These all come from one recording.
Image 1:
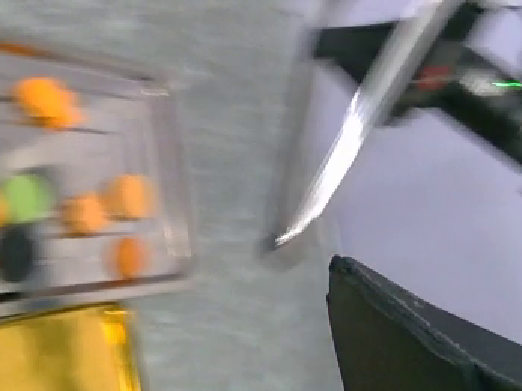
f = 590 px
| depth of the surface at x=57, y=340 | 50.6 cm |
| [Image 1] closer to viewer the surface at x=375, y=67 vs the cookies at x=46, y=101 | The surface at x=375, y=67 |
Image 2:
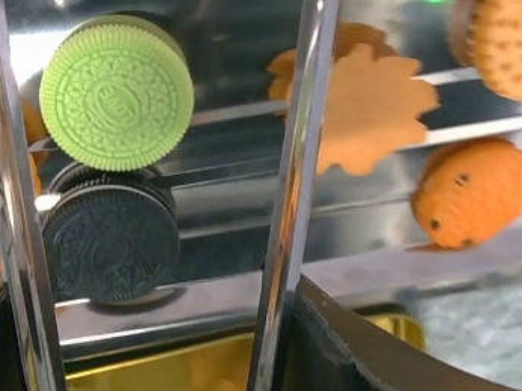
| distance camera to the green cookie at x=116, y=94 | 16.3 cm |
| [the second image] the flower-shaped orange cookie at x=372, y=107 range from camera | 17.8 cm |
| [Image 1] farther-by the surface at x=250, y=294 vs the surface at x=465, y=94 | 28.5 cm |
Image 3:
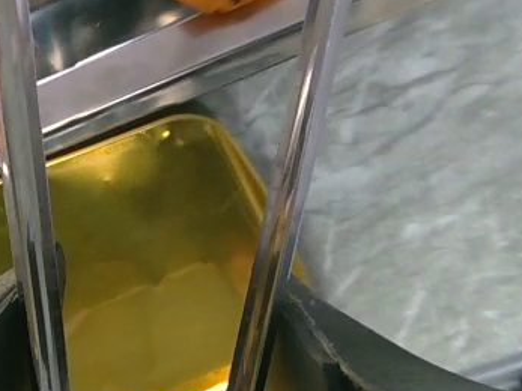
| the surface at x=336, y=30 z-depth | 10.4 cm |
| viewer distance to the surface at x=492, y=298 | 30.0 cm |
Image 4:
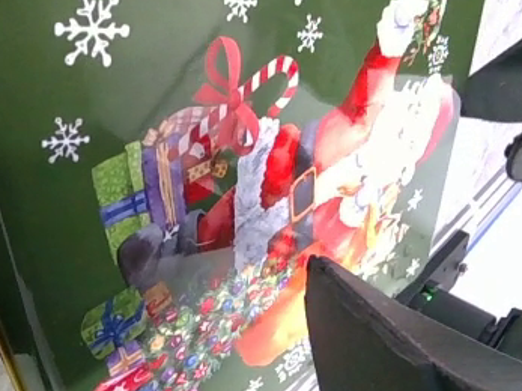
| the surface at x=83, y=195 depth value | 10.6 cm |
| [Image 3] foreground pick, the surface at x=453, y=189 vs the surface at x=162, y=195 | The surface at x=162, y=195 |
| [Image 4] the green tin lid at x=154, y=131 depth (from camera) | 11.3 cm |
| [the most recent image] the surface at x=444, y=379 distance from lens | 7.9 cm |
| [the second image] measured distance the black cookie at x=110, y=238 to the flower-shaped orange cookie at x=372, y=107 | 9.0 cm |
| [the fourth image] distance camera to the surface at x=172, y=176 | 12.1 cm |
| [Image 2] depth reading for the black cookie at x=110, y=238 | 18.5 cm |
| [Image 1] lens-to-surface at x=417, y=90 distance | 43.8 cm |
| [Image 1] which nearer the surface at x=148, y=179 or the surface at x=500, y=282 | The surface at x=148, y=179 |
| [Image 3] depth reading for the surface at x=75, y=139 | 17.4 cm |
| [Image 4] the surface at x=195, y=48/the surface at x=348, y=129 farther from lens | The surface at x=348, y=129 |
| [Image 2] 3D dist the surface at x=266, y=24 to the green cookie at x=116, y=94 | 4.8 cm |
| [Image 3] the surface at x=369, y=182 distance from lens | 23.1 cm |
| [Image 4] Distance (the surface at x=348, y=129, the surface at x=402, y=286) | 10.2 cm |
